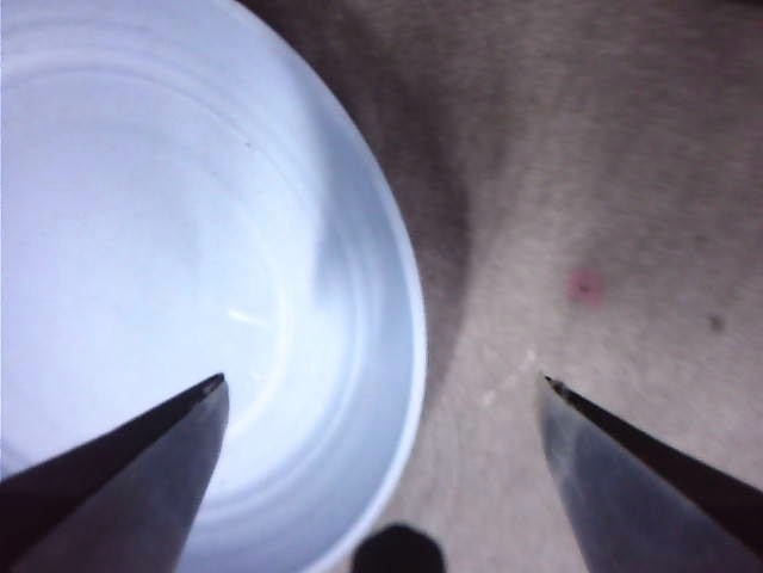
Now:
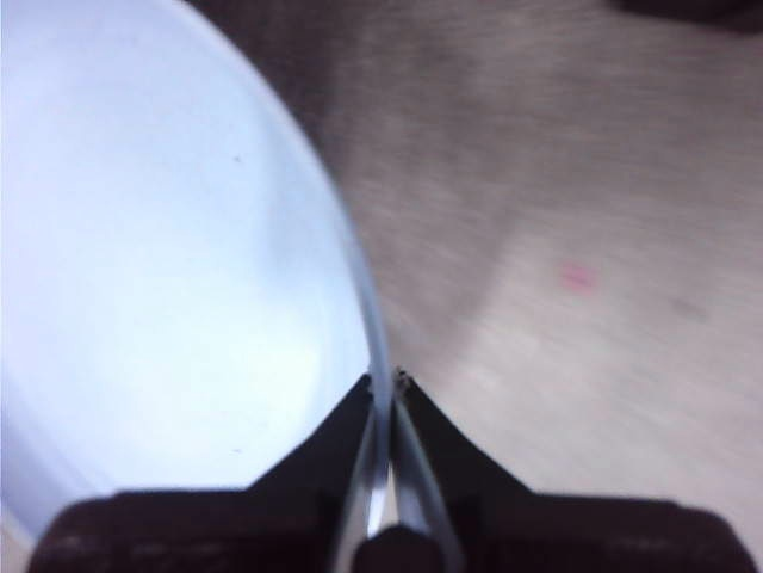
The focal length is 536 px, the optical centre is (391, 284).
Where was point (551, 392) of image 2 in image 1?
hidden
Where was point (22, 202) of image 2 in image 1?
out of view
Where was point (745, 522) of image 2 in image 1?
out of view
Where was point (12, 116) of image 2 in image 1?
out of view
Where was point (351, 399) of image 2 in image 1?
on the gripper
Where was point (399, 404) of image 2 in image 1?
on the gripper
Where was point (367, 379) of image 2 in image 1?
on the gripper
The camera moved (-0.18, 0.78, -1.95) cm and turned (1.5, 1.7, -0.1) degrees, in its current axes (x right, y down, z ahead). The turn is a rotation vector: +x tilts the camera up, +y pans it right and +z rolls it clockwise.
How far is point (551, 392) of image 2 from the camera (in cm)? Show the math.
Same point in image 1: hidden, so can't triangulate
Depth by eye ≈ 19.2 cm
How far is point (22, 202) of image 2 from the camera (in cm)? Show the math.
Same point in image 1: out of view, so can't triangulate
Depth by eye ≈ 16.9 cm
